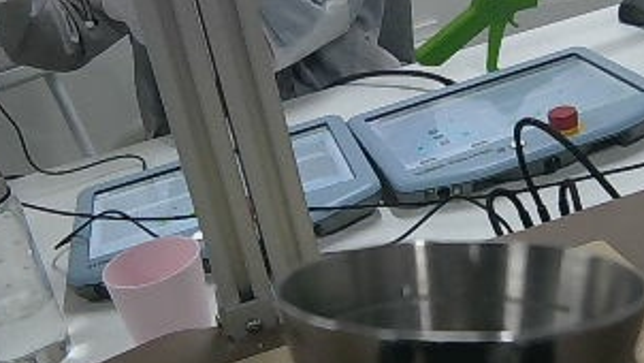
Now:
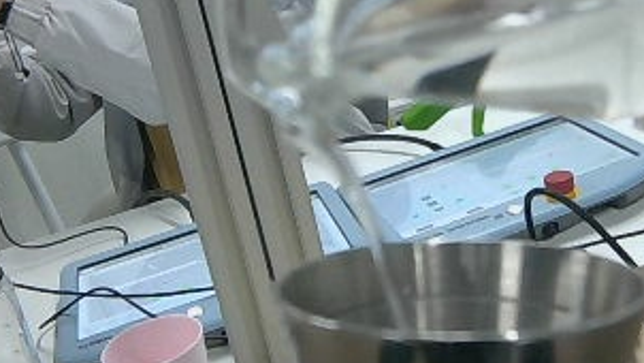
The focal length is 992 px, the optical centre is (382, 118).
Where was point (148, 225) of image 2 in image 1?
[164, 153]
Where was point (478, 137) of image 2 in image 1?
[491, 73]
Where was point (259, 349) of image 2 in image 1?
[236, 264]
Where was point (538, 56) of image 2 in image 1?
moved
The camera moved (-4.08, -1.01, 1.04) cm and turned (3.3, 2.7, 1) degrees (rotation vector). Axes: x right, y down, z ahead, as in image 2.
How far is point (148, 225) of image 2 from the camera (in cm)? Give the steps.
In image 1: (164, 153)
Lens distortion: small
Corrected for the turn = (164, 153) rotated by (-3.3, -2.7, -1) degrees = (115, 215)
Disparity in x = 115 − 148 = -33 px
Pixels from centre = 115 − 382 = -267 px
Depth = (focal length × move right − pixels from centre × move ahead) / disparity = (992 × (-4.08) − (-267) × 1.04) / (-33) = (-4047.36 − (-277.68)) / (-33) = -3769.68 / (-33) = 114.2 cm
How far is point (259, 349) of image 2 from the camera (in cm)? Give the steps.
In image 1: (236, 264)
Lens distortion: small
Corrected for the turn = (236, 264) rotated by (-3.3, -2.7, -1) degrees = (189, 327)
Disparity in x = 189 − 259 = -70 px
Pixels from centre = 189 − 382 = -193 px
Depth = (focal length × move right − pixels from centre × move ahead) / disparity = (992 × (-4.08) − (-193) × 1.04) / (-70) = (-4047.36 − (-200.72)) / (-70) = -3846.64 / (-70) = 55.0 cm
